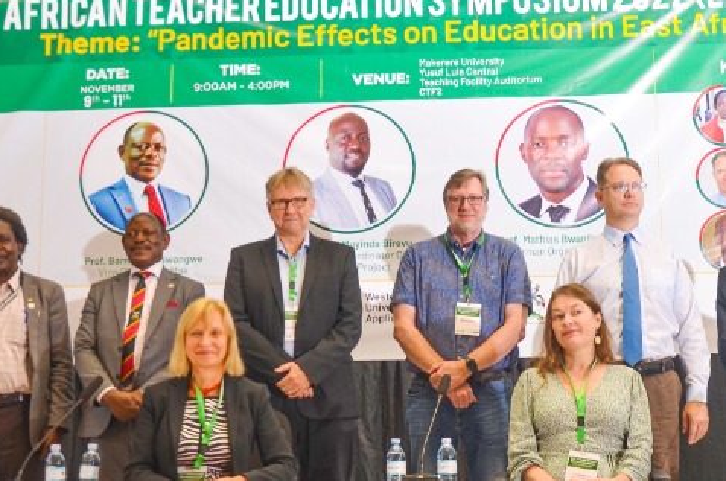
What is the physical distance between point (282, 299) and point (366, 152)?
2.98 feet

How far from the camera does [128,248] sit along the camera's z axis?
4.68 meters

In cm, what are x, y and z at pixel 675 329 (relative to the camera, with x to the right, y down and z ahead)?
(117, 33, 449)

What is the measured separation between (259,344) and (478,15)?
1.81m

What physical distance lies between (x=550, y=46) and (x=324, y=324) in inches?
65.0

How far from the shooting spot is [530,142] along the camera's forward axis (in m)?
5.14

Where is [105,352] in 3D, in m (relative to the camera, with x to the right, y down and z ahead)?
(-0.96, 0.42, 4.60)

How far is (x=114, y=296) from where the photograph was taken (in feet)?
15.3

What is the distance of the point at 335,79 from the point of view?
5272 mm

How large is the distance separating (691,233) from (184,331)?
2.23m

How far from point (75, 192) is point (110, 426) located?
1.15 m

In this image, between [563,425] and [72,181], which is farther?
[72,181]

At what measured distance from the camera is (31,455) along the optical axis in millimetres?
4165

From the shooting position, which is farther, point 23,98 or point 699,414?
point 23,98

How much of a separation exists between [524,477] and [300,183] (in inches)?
58.2

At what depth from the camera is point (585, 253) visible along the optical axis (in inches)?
183

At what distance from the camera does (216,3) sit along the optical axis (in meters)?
5.40

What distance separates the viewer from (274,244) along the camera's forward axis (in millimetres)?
4638

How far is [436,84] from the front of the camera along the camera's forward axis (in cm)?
522

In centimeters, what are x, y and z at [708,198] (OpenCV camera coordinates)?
(144, -17, 502)

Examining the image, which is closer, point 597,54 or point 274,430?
point 274,430
